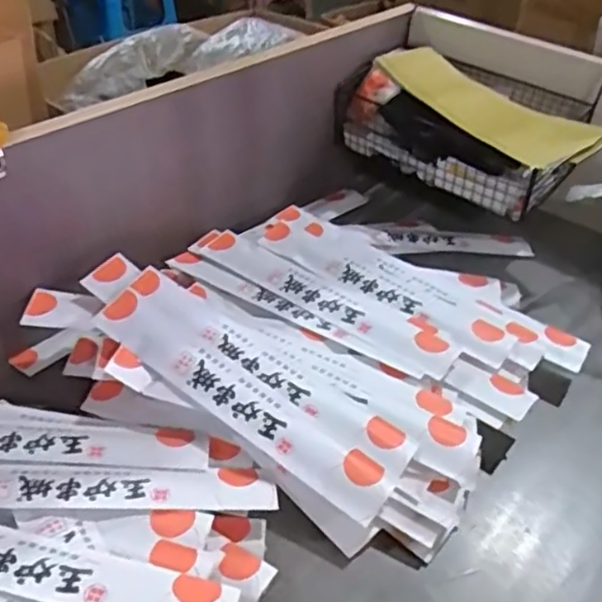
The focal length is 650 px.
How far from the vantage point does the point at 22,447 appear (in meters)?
0.488

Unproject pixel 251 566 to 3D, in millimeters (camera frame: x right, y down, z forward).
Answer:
(-34, 184, 452)

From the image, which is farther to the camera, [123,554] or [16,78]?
[16,78]

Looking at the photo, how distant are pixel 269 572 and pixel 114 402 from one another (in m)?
0.200

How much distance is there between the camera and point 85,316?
56.9cm

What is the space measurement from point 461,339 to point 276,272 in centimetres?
19.0

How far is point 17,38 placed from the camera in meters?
0.665

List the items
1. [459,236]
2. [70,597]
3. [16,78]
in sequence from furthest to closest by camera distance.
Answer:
1. [459,236]
2. [16,78]
3. [70,597]

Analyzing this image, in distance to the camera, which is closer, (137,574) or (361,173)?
(137,574)

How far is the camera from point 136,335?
54.8cm

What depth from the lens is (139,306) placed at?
22.10 inches

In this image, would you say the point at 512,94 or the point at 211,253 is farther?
the point at 512,94

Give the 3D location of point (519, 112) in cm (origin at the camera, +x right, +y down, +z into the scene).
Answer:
(24.8, -21.4, 73.8)

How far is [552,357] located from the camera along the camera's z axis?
608 millimetres

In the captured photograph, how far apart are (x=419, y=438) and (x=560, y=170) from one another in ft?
1.374

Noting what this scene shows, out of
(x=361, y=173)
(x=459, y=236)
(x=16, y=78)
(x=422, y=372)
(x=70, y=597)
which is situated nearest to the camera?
(x=70, y=597)

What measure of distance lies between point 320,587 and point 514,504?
0.176 metres

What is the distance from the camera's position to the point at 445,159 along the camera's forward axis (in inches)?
29.56

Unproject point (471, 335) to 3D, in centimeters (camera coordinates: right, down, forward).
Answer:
(15.8, 3.2, 60.2)

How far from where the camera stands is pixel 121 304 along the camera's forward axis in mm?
563

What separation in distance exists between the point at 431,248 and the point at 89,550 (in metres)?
0.508

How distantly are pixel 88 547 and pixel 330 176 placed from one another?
58.1cm

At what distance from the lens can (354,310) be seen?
60.9cm
